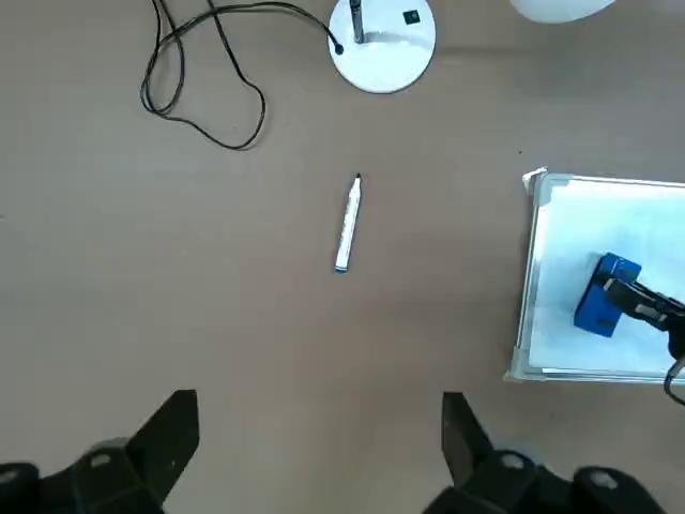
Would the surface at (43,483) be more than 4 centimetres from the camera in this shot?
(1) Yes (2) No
1
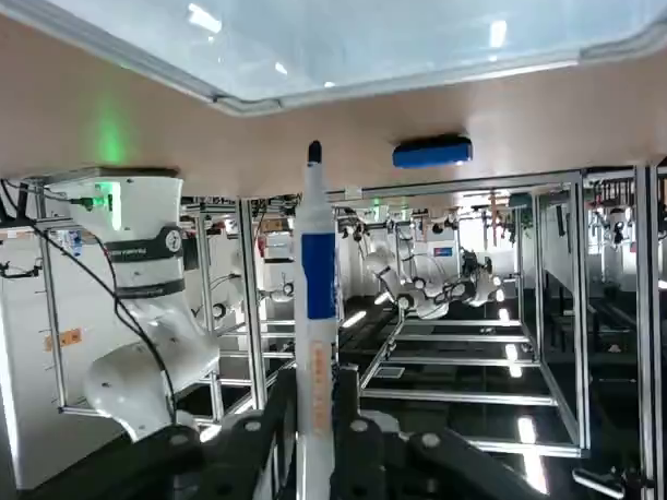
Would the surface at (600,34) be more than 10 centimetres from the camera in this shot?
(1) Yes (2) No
1
